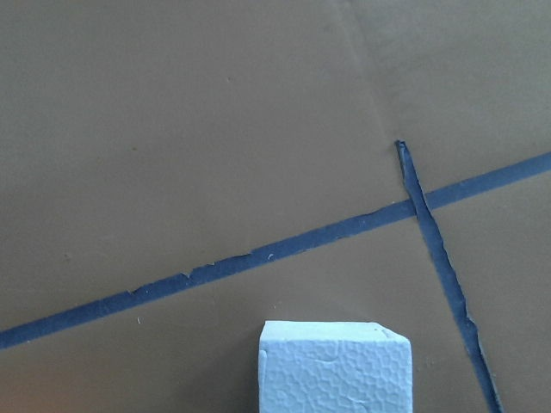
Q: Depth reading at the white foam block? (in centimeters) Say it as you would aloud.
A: sixteen centimetres
